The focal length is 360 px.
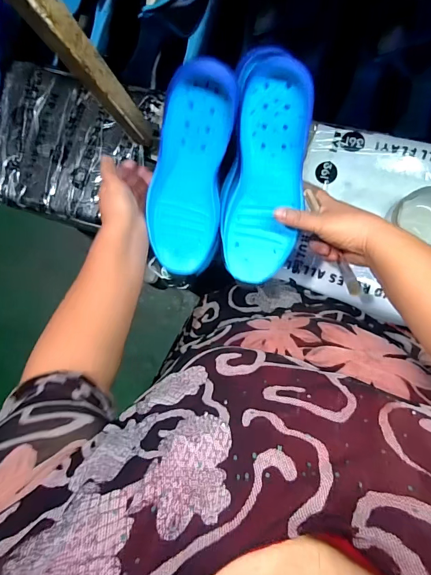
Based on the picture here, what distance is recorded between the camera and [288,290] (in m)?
0.544

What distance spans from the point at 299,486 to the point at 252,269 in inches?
11.29

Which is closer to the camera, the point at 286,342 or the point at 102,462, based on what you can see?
the point at 102,462

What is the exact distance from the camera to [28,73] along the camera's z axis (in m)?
0.612

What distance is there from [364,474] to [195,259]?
32.8 centimetres

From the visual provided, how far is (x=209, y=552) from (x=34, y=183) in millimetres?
609

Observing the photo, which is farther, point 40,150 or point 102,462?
point 40,150

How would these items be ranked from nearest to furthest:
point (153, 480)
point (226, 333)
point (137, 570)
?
point (137, 570) → point (153, 480) → point (226, 333)

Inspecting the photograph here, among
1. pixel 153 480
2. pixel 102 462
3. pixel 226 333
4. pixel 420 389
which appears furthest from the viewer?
pixel 226 333

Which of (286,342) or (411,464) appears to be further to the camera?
(286,342)

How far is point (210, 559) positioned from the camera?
0.596ft

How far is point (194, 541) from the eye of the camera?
0.604 feet

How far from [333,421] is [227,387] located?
0.076 metres

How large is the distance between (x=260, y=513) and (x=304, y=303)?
0.361 metres

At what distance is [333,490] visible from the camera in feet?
0.695

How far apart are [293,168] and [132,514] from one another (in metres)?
0.368

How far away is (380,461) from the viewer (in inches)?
8.87

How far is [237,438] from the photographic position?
22.6 centimetres

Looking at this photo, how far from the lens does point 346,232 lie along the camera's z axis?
0.388 meters

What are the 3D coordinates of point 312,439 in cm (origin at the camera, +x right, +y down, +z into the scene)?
(6.3, 9.8, 23.4)

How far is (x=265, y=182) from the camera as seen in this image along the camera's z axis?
430mm

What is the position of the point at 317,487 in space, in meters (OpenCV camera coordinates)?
(0.060, 0.117, 0.211)

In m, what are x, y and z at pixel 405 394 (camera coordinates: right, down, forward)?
(0.182, 0.102, 0.345)
